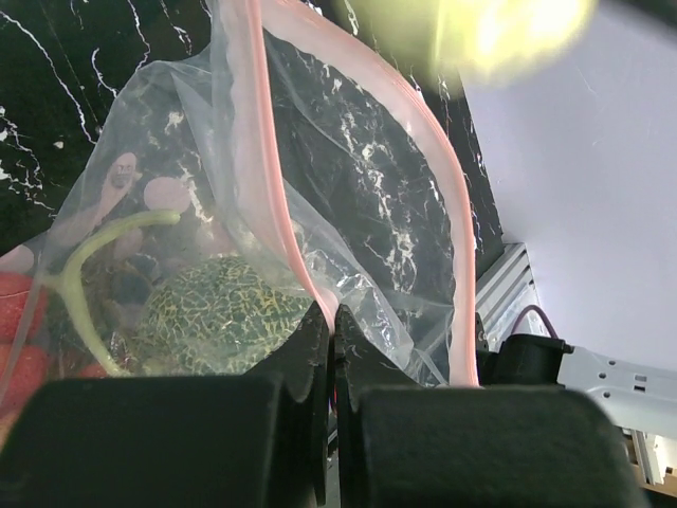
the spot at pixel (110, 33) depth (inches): 11.3
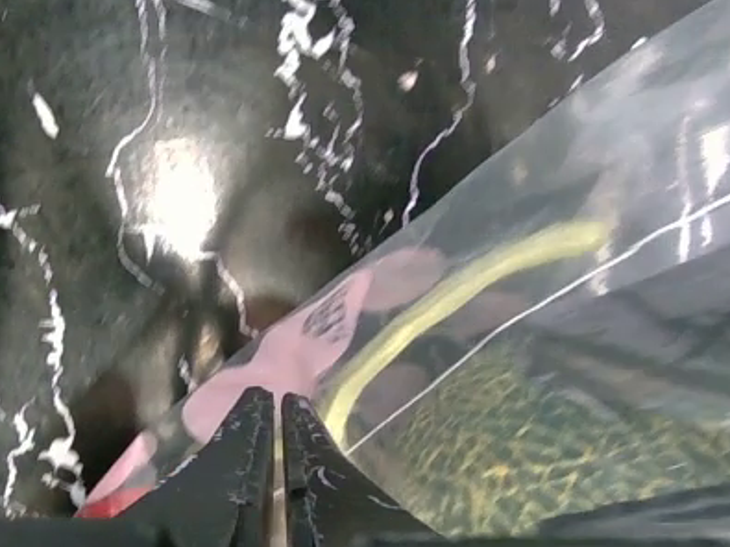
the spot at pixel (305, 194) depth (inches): 8.3
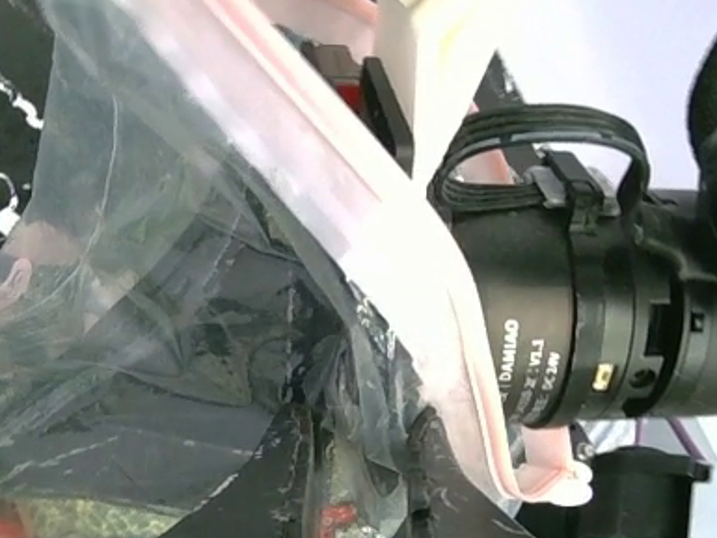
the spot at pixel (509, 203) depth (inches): 6.1
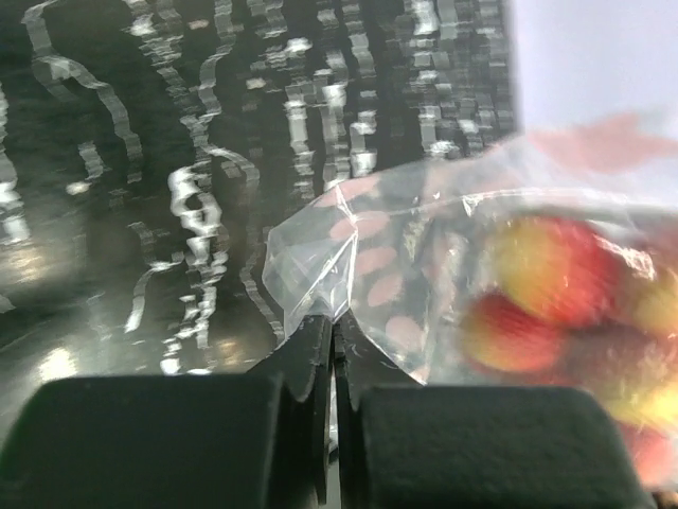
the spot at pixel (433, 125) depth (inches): 17.9
